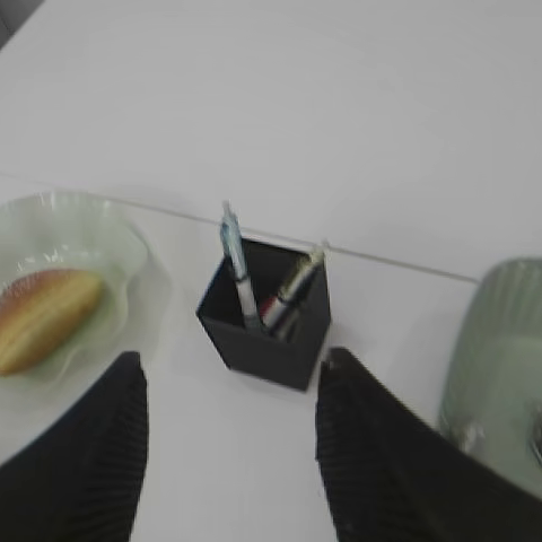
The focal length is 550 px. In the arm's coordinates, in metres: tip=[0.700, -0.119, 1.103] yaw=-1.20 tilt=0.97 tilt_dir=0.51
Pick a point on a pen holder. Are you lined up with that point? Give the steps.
Pen holder: pixel (283, 361)
Going straight down, the gripper lands at: (317, 510)
Error right in the image ≈ -0.011 m
Error up in the image ≈ 0.091 m
Image right, in the arm's axes = (cos(yaw), sin(yaw)) = (cos(-1.20), sin(-1.20)) = (0.362, -0.932)
Image up, in the arm's axes = (-sin(yaw), cos(yaw)) = (0.932, 0.362)
Move = error right × image right + error up × image up = -0.011 × (0.362, -0.932) + 0.091 × (0.932, 0.362) = (0.081, 0.043) m
Target = tip + move = (0.700, -0.119) + (0.081, 0.043) = (0.781, -0.076) m
Distance to move = √(0.081² + 0.043²) = 0.092 m
Lined up (within 0.02 m)? 0.092 ≥ 0.02, so no
